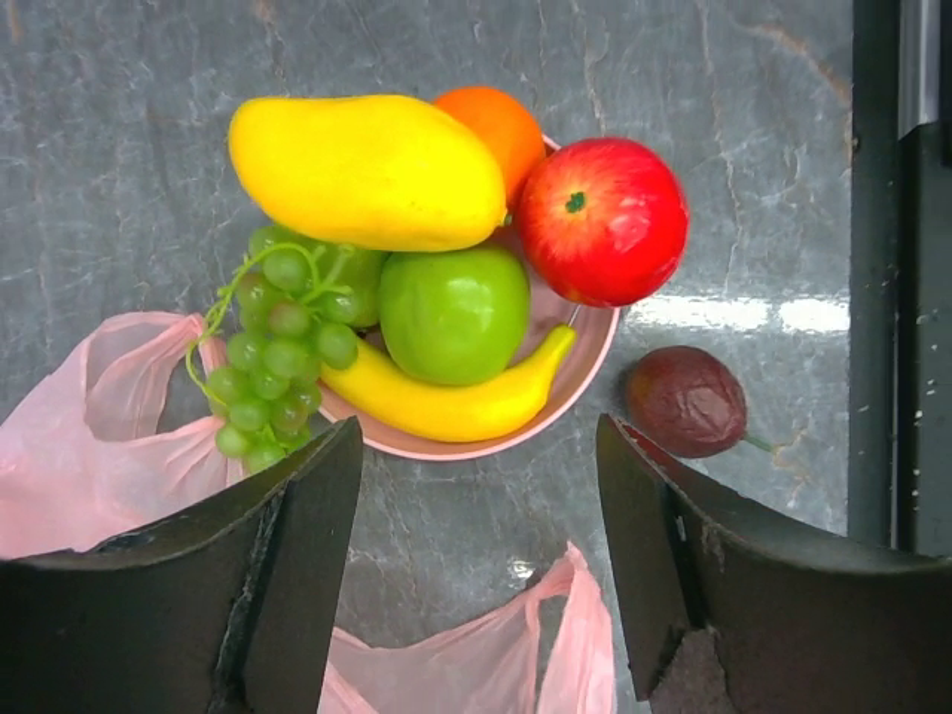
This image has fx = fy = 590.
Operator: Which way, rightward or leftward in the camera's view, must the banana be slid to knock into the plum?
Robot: rightward
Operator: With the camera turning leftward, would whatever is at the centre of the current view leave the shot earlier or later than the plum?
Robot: later
